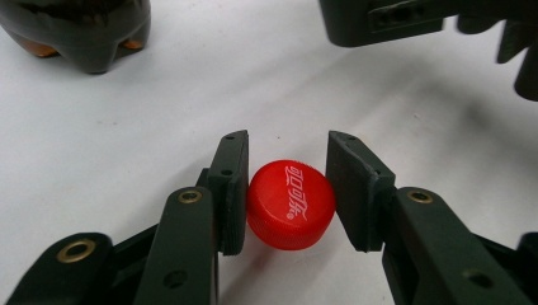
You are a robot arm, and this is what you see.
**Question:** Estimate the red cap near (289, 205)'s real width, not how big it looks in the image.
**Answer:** About 2.8 cm.

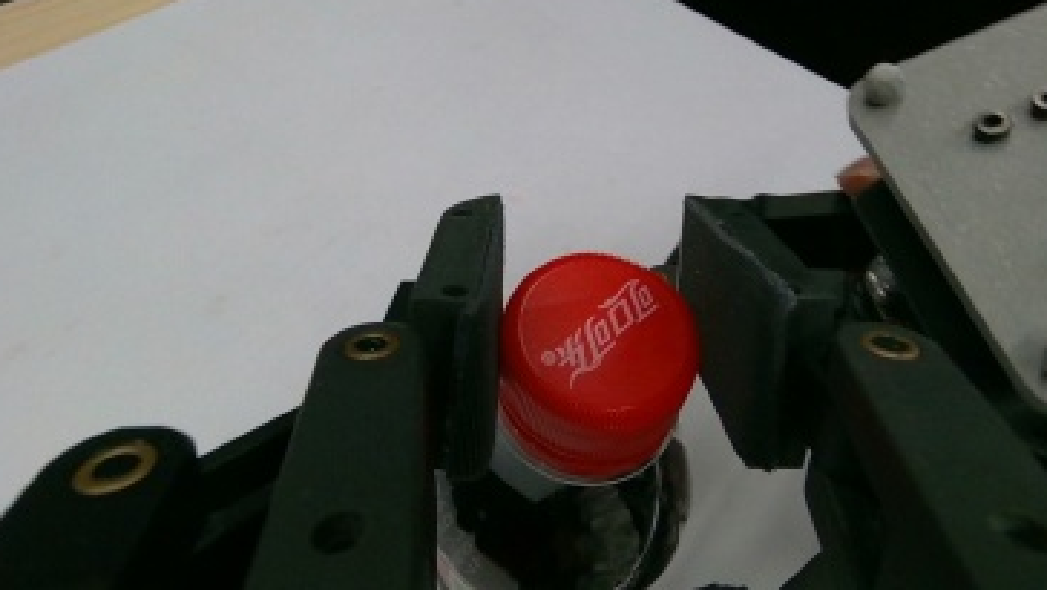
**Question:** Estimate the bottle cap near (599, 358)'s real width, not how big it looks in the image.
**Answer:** About 2.8 cm.

